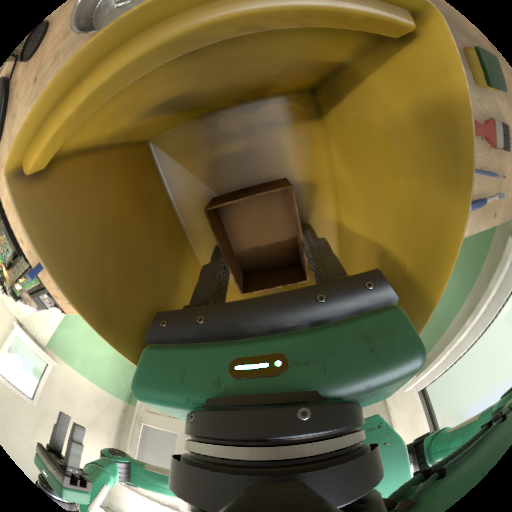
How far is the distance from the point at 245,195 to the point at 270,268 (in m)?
0.086

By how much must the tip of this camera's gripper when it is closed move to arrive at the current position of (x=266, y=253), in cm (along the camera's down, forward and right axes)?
(0.9, 1.5, 0.3)

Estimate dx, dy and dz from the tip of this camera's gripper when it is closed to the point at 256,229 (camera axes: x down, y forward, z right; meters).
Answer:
(-0.012, 0.001, -0.006)

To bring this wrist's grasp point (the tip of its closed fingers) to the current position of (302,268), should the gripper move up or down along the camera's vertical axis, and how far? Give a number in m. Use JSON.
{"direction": "down", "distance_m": 0.023}

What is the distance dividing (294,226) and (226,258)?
2.55 inches

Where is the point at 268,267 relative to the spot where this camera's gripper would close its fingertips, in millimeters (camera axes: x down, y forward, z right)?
(23, 24, 6)

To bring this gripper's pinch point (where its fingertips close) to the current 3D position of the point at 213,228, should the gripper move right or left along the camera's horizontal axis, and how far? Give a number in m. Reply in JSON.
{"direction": "left", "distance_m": 0.037}

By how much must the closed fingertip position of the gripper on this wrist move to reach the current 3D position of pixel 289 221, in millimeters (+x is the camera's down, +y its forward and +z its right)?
(-18, -3, 22)

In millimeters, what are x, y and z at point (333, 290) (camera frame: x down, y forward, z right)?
(14, 71, 31)

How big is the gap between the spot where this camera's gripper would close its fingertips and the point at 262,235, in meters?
0.008

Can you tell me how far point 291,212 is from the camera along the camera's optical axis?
0.157 metres

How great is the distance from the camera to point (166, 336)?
7.2cm

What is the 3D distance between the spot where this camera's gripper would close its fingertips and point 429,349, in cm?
128.6

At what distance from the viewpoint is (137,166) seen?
0.358ft

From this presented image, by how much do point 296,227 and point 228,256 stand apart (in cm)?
6.1

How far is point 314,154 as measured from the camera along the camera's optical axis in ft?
0.430

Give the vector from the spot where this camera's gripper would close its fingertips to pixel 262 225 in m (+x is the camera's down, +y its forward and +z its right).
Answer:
(-0.015, -0.001, -0.001)

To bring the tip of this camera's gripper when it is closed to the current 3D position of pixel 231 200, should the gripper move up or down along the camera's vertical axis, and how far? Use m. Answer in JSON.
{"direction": "up", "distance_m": 0.026}

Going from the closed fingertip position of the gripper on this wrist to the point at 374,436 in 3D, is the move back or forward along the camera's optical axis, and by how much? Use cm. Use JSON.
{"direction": "forward", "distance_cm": 9.6}

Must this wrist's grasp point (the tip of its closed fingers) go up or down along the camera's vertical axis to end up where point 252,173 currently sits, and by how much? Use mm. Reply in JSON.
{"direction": "up", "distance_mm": 53}
